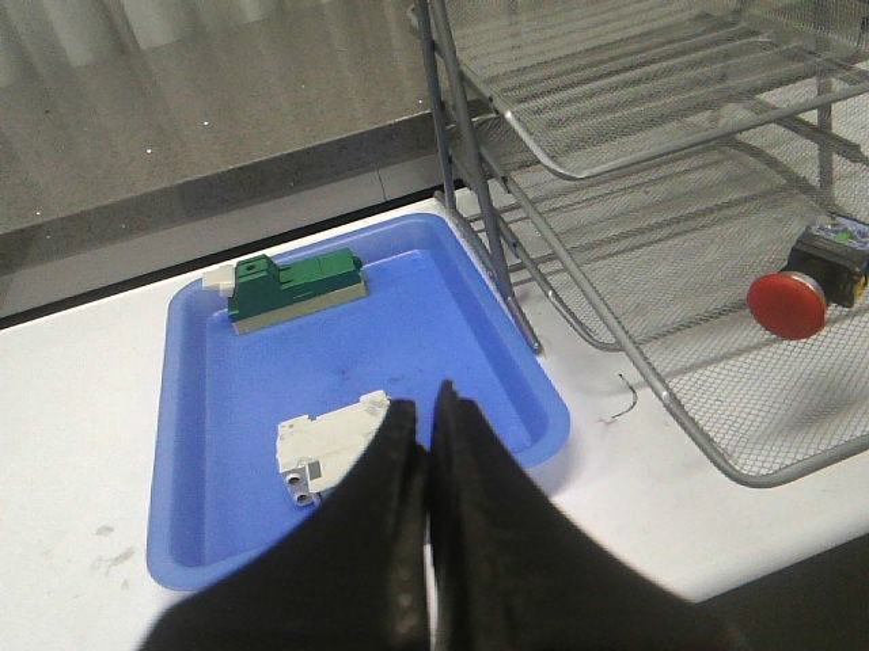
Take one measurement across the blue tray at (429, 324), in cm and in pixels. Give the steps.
Real span ≈ 25.7 cm
Edge pixels: (156, 450), (509, 320)
Span in the image = sqrt((509 - 156)^2 + (450 - 320)^2) = 376 px
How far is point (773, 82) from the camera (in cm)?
42.7
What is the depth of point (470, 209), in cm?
67.5
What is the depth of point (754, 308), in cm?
34.9
